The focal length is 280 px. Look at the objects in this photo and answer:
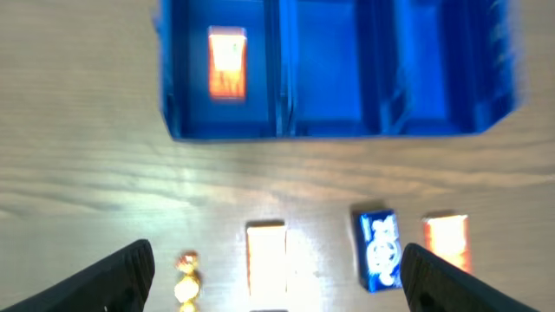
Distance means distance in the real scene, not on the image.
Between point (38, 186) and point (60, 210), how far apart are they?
0.030 metres

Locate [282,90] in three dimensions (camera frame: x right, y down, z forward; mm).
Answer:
(9, -52, 222)

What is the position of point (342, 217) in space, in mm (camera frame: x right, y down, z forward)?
(75, 63, 294)

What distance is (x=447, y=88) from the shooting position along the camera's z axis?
301 millimetres

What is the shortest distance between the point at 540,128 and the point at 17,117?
568mm

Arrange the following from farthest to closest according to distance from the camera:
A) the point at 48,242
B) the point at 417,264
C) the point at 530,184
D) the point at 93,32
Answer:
the point at 530,184
the point at 93,32
the point at 48,242
the point at 417,264

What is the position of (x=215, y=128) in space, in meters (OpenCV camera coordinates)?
(-0.057, -0.029, 0.285)

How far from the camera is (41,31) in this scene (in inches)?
10.82

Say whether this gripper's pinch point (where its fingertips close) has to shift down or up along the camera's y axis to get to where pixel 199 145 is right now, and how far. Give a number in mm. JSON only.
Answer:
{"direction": "up", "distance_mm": 48}

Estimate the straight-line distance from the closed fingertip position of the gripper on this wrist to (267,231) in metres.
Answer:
0.184

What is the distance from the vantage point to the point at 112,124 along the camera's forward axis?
10.82 inches

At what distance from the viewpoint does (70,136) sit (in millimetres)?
269

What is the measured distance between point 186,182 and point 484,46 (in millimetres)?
308

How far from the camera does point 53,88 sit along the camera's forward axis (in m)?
0.271

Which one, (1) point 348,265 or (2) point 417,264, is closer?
(2) point 417,264

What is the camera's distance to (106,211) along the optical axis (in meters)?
0.267

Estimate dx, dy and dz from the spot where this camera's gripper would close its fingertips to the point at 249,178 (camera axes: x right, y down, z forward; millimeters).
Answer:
(-23, -13, 190)

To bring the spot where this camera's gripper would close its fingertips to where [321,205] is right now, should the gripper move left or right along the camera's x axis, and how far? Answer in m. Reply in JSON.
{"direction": "right", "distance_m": 0.051}

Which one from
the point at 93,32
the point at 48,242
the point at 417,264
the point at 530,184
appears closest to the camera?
the point at 417,264

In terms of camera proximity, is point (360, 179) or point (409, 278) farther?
point (360, 179)

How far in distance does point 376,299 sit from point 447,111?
21.5 centimetres

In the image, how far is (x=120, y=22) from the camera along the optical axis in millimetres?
285

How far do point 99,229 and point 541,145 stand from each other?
0.497m

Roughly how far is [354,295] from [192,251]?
171 millimetres

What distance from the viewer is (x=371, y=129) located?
0.906 ft

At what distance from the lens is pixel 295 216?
0.288m
